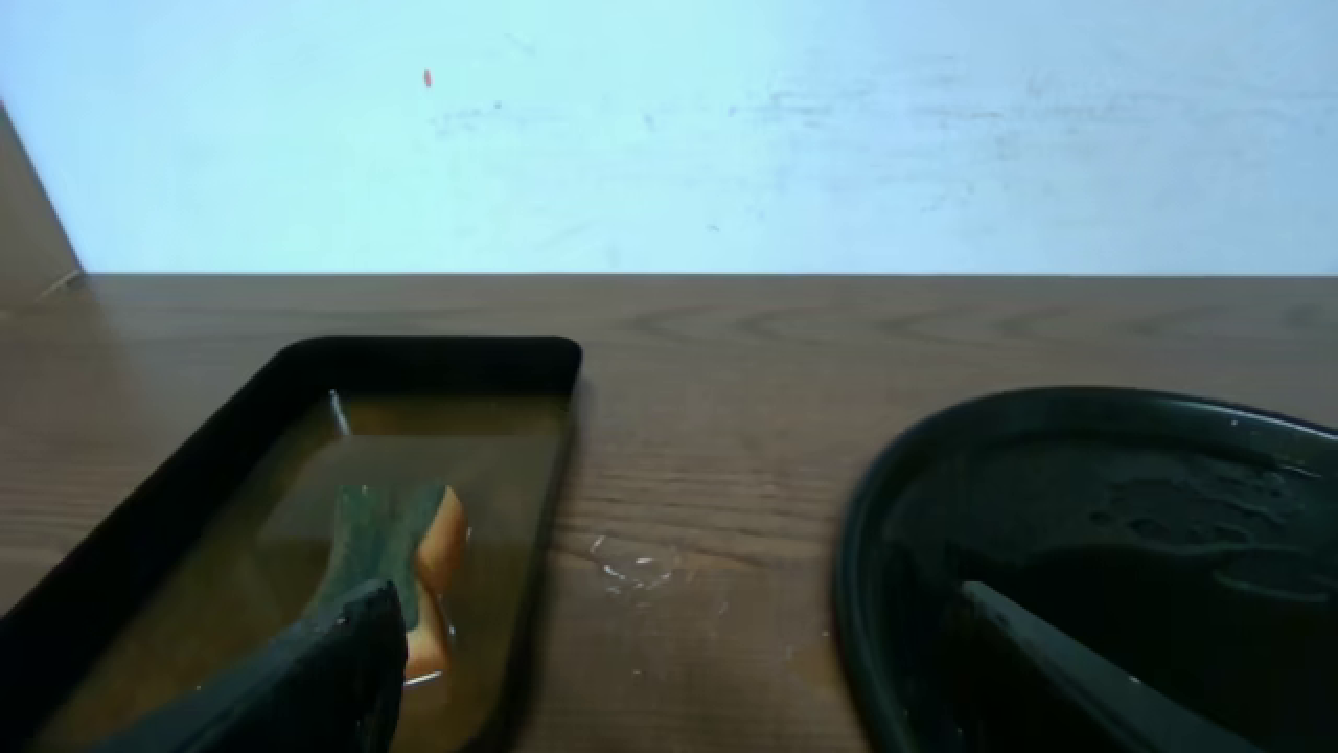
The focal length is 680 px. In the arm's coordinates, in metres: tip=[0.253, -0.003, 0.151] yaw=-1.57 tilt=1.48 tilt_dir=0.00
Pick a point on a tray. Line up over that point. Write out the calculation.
Tray: at (383, 390)
Spot straight below the gripper: below the picture
Gap right in the picture ≈ -0.190 m
Gap up in the picture ≈ 0.308 m
Picture right, in the arm's axes = (cos(yaw), sin(yaw)) = (cos(-1.57), sin(-1.57)) = (0.001, -1.000)
Picture up, in the arm's axes = (-sin(yaw), cos(yaw)) = (1.000, 0.001)
Move = gap right · picture right + gap up · picture up = -0.190 · (0.001, -1.000) + 0.308 · (1.000, 0.001) = (0.308, 0.190) m
Goal = tip + move = (0.253, -0.003) + (0.308, 0.190) = (0.561, 0.187) m
Length of the move = √(0.308² + 0.190²) = 0.362 m
Lined up to begin with (within 0.02 m)? 0.362 ≥ 0.02, so no
